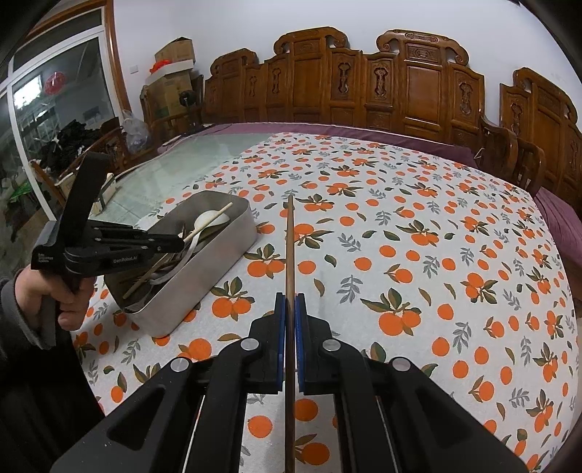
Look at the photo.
What's the depth to the point at (432,135) in mm? No need to be exact. Answer: about 896 mm
What is the distance between the camera and the point at (430,184) in mm? No need to be exact. Answer: about 378 mm
Would you say the point at (402,353) is behind the point at (130,86), depth-wise, from the camera's view? Answer: no
how far between the point at (210,74) and the point at (430,184)
(Unit: mm) No need to be exact. Answer: about 2070 mm
The point at (304,345) and the point at (210,74): which one is nearer to the camera? Answer: the point at (304,345)
The point at (195,85) is how far from the camera in mm? No need to be exact. Answer: about 1615 mm
